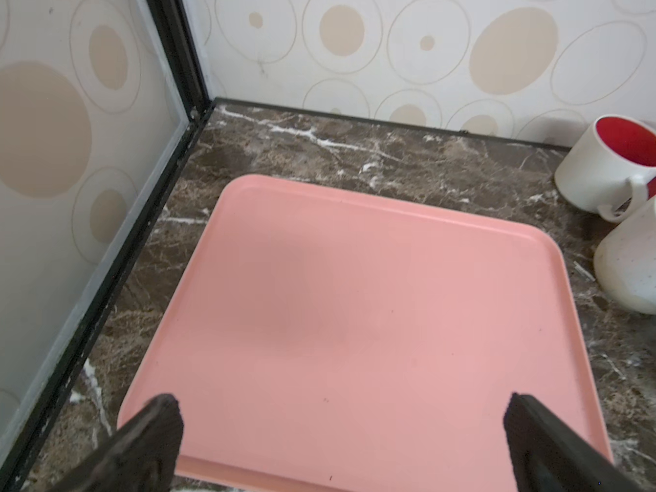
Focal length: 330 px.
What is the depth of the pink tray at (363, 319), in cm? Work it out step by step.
Real size ≈ 38.3 cm
Edges: (164, 316), (597, 398)
Size in pixels = √((597 - 164)² + (398 - 316)²) = 441 px
Distance = focal length · real size / size in pixels = 330 · 38.3 / 441 = 28.7 cm
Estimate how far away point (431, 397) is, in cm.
27.8
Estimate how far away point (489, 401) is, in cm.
28.1
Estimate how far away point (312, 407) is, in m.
0.267
